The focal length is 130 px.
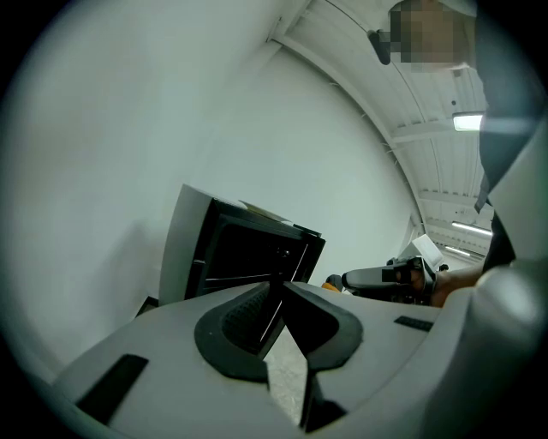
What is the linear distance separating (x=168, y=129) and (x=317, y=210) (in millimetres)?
1390

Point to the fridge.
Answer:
(247,258)

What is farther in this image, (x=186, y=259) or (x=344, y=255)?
(x=344, y=255)

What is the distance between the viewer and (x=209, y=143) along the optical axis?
79.1 cm

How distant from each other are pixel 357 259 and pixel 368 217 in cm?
59.6

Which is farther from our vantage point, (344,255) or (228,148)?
(344,255)

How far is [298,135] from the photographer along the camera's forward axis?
3.358 feet

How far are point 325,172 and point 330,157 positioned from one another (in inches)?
7.00

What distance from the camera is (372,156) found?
142.2cm

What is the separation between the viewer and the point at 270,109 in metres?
0.902

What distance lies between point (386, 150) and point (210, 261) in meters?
2.628

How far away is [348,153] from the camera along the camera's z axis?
1.254 metres

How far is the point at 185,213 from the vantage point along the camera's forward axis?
0.296 metres

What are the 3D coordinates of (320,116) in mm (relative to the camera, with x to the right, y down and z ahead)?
(468, -1051, 1073)

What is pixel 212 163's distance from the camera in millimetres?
827

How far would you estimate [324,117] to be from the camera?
1089mm

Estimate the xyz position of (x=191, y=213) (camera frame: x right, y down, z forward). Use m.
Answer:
(-0.185, -0.013, 0.257)

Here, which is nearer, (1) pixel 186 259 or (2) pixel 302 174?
(1) pixel 186 259
